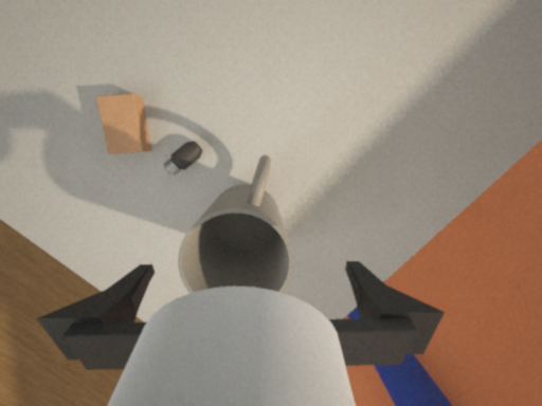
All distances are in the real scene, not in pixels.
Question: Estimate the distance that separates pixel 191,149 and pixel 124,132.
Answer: 6.3 cm.

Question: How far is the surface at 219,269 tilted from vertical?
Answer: 0 deg.

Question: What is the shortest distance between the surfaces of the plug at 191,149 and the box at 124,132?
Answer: 1.9 cm.

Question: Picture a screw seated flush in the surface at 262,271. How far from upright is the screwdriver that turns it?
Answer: 90 deg.

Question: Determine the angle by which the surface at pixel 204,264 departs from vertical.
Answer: 0 deg.

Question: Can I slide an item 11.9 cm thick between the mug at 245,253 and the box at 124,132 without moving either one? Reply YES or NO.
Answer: NO.

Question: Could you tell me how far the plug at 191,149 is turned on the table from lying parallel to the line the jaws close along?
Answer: 36 deg.

